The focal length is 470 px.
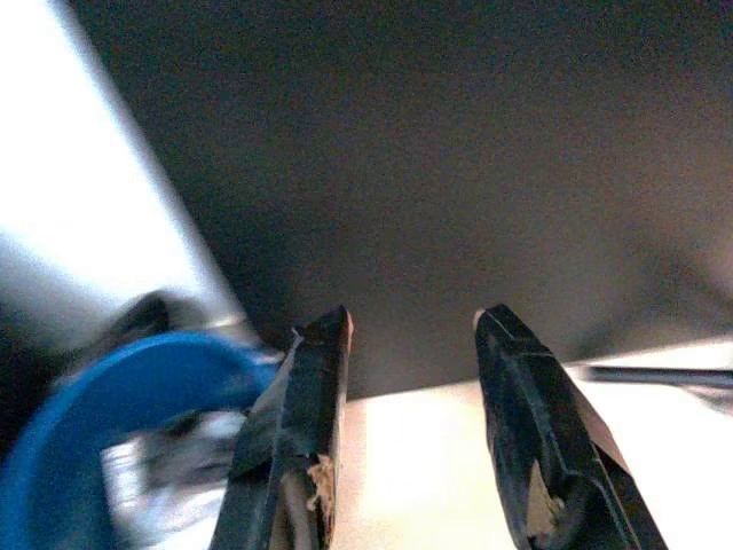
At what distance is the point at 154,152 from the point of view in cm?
36.0

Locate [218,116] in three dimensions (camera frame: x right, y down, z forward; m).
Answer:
(-0.107, -0.113, 0.336)

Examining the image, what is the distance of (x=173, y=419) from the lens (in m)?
0.656

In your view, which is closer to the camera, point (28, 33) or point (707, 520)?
point (28, 33)

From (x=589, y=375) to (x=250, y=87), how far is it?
71.4 centimetres

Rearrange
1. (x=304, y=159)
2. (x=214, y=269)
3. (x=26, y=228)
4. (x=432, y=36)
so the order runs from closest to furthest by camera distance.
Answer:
(x=432, y=36) < (x=304, y=159) < (x=214, y=269) < (x=26, y=228)

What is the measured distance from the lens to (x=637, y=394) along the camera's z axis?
755 millimetres

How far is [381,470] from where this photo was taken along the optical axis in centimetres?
72.3

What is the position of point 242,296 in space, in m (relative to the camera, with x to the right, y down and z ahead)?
(-0.139, 0.028, 0.523)

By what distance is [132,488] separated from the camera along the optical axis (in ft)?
2.006

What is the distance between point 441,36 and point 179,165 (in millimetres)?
222

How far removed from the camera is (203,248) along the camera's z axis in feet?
1.482

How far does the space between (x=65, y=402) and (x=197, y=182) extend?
1.168 feet

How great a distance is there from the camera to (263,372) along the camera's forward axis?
523mm

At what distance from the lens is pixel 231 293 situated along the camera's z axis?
51.8 cm

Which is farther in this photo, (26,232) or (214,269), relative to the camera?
(26,232)

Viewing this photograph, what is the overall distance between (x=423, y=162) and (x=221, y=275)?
24.5 centimetres

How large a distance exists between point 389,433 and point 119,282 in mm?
508

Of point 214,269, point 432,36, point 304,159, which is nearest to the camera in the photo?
point 432,36

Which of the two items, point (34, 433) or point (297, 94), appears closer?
point (297, 94)

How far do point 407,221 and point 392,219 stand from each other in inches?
0.61

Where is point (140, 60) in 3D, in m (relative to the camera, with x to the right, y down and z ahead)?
(-0.146, -0.137, 0.298)

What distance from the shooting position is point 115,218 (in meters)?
0.641
